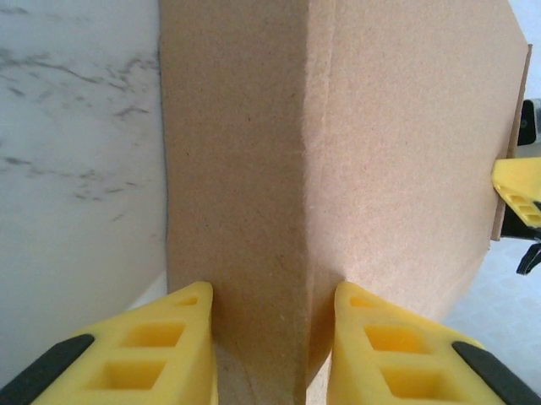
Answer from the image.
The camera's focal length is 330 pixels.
1. aligned with the paper box at (254, 169) within 2 centimeters? True or false?
false
